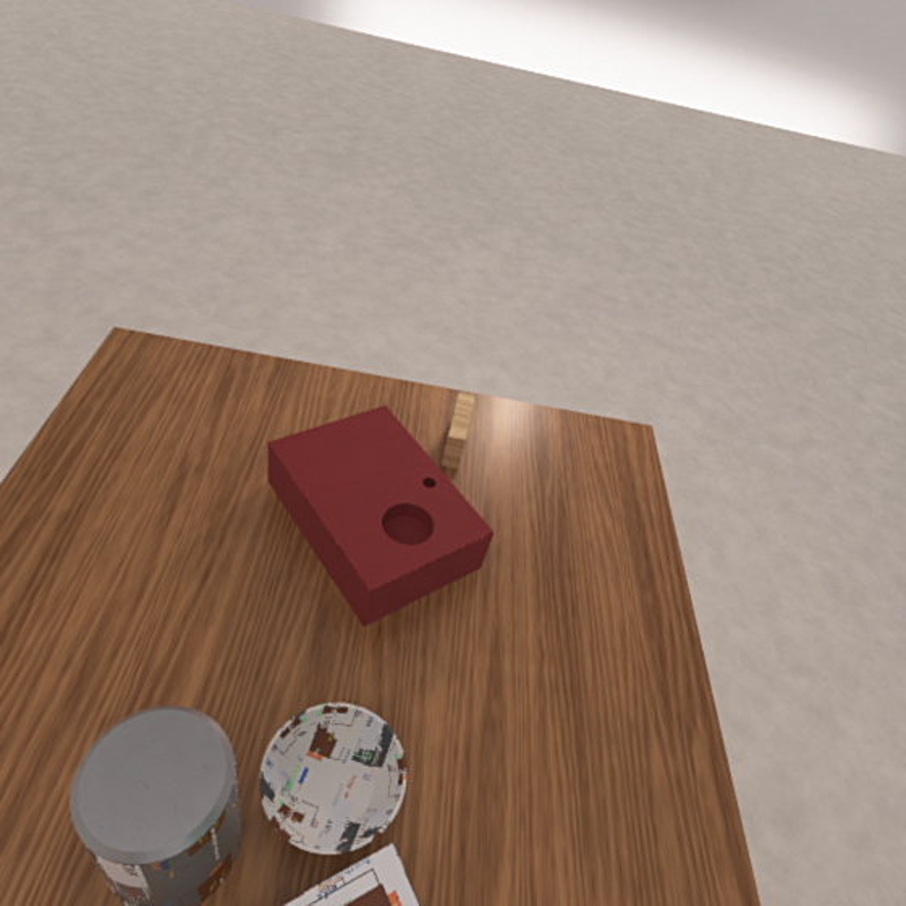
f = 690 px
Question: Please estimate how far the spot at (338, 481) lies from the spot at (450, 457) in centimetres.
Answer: about 13 cm

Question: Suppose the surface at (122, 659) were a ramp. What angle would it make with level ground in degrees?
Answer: about 0 degrees

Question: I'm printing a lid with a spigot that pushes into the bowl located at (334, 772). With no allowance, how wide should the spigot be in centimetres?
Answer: about 9 cm

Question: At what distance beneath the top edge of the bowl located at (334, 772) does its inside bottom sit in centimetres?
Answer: about 2 cm

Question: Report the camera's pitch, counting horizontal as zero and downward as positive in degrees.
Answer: about 44 degrees

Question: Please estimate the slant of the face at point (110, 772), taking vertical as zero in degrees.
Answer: about 90 degrees

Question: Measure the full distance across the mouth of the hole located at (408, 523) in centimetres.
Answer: about 4 cm

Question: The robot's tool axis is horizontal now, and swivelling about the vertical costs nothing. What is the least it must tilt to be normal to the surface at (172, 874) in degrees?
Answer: about 0 degrees

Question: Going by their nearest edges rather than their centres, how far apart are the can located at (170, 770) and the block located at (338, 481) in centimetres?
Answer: about 15 cm

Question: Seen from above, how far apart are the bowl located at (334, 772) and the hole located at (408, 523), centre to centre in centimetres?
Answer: about 19 cm

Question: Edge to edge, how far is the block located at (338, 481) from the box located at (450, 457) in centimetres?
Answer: about 4 cm

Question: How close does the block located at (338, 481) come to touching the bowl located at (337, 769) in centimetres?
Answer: about 7 cm

